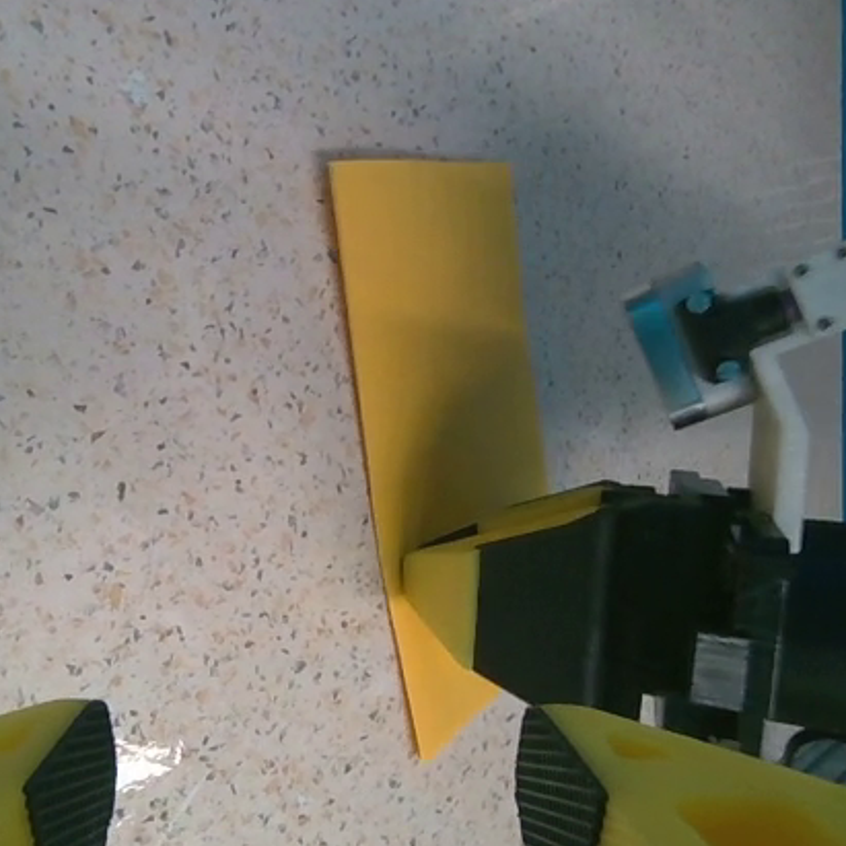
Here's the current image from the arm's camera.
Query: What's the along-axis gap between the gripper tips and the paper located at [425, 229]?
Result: 20.4 cm ahead.
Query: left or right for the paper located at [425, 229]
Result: The answer is right.
